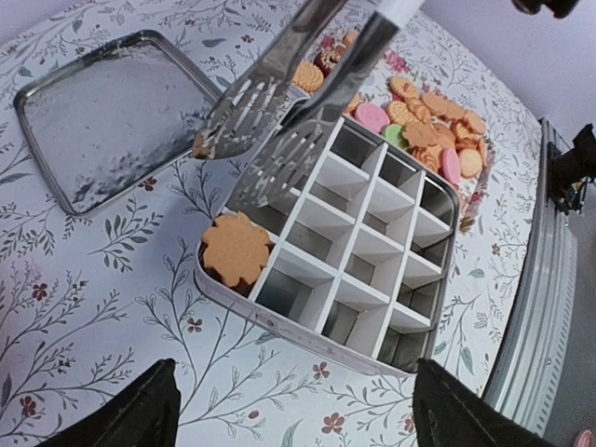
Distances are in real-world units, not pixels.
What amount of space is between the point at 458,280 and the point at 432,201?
9.5cm

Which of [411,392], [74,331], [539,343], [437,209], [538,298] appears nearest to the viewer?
[74,331]

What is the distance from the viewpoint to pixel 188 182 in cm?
25.9

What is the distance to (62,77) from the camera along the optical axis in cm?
25.5

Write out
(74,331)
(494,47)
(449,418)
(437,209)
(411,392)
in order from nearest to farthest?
(449,418) < (74,331) < (411,392) < (437,209) < (494,47)

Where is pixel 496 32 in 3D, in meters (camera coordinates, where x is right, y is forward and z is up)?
(0.469, 0.547, 0.435)

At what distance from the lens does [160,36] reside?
1.011 ft

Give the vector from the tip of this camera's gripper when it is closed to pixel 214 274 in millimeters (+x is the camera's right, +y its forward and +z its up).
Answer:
(-48, 89, 19)

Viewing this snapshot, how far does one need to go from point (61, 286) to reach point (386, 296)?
0.799ft

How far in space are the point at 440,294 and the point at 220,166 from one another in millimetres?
216

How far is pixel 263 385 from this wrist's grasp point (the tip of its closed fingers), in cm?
14.1

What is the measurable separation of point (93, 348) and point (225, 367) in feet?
0.327

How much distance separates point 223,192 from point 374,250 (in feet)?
0.440

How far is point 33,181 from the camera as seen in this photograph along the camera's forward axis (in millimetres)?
212

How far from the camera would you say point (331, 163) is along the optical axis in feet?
0.815

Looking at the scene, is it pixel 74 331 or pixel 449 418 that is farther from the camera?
pixel 74 331

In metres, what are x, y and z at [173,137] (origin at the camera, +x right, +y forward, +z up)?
(-0.111, 0.269, 0.075)

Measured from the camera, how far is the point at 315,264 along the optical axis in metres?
0.209

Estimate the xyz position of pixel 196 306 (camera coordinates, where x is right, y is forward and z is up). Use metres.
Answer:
(-0.074, 0.222, -0.065)

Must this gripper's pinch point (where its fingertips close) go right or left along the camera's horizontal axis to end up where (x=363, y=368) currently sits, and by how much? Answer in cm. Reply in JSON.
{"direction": "right", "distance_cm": 5.2}

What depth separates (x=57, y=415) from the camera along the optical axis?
154 millimetres

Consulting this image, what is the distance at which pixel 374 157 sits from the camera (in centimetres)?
27.1

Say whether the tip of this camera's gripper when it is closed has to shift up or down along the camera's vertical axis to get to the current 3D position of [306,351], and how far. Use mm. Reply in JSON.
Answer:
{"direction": "down", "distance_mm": 51}

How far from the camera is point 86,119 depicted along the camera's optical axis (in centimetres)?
24.7

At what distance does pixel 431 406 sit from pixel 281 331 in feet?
0.498

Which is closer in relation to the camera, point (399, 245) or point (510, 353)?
point (399, 245)

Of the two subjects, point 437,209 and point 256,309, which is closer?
point 256,309
